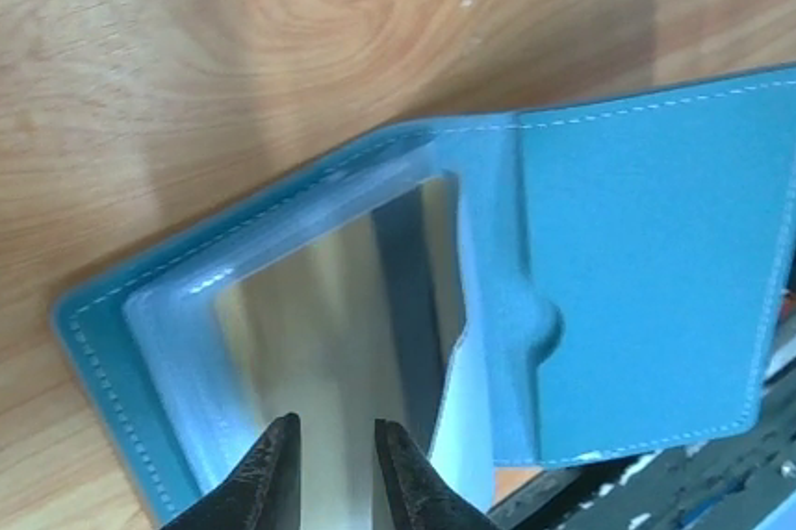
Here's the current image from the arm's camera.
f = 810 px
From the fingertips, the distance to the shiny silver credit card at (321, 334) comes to 1.9 cm.
